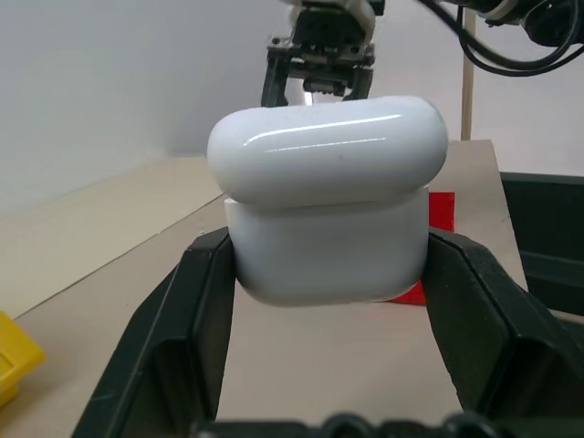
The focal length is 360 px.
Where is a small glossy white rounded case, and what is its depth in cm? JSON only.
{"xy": [325, 182], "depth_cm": 7.3}
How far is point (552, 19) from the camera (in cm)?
26.8
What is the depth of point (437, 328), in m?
0.085
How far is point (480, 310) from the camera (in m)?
0.066
